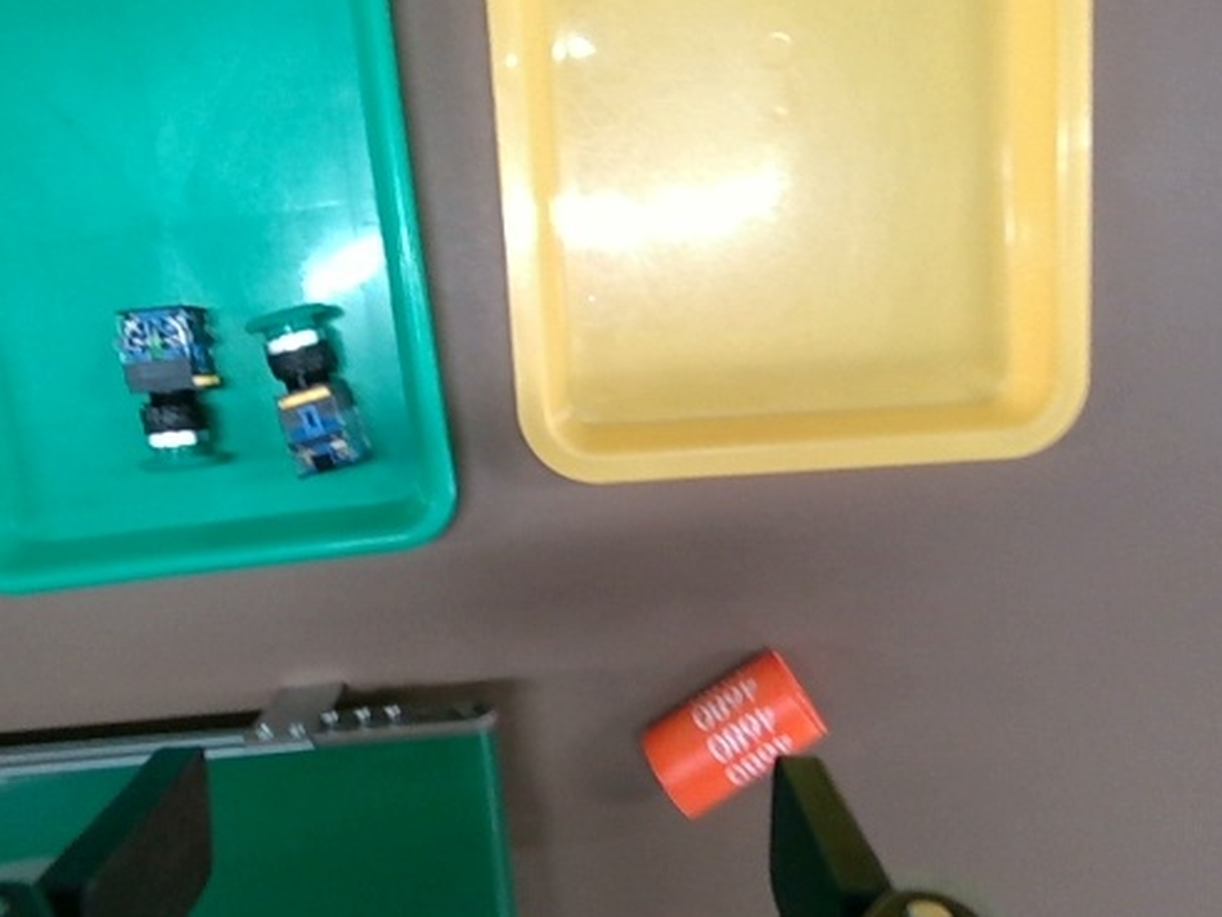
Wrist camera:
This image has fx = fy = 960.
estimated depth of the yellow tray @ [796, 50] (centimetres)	44.9
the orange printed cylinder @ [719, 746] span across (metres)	0.047
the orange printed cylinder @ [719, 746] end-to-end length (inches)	3.2
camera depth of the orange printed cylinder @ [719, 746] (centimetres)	46.2
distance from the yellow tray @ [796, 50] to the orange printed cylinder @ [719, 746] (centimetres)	33.2
